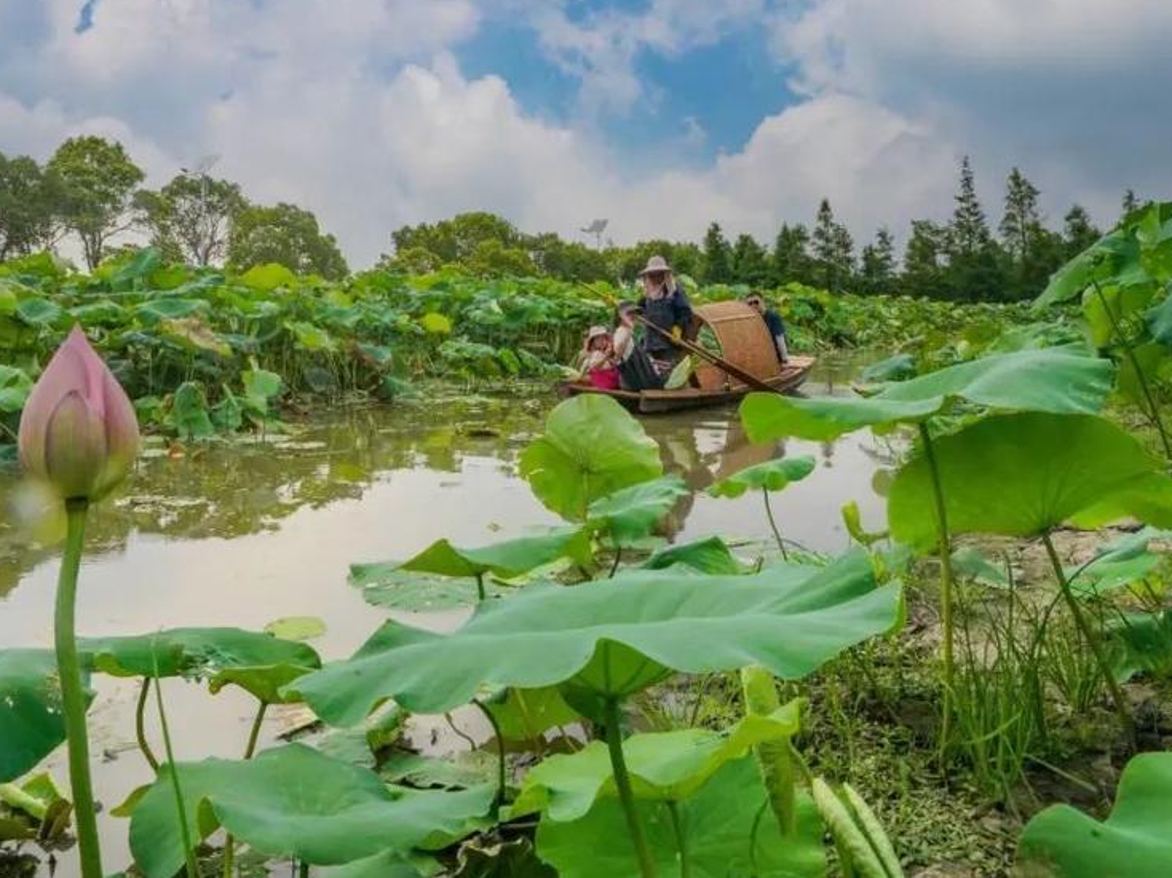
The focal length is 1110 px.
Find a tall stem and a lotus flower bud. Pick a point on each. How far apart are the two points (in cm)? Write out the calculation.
Tall stem: at (77, 701), depth ≈ 72.0 cm
Lotus flower bud: at (79, 425), depth ≈ 76.6 cm
Difference in the image plane ≈ 17.6 cm
Depth difference = 76.6 - 72.0 = 4.6 cm
Total distance = √(difference in the image plane² + depth difference²) = √(17.6² + 4.6²) = 18.2 cm
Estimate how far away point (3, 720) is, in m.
0.874
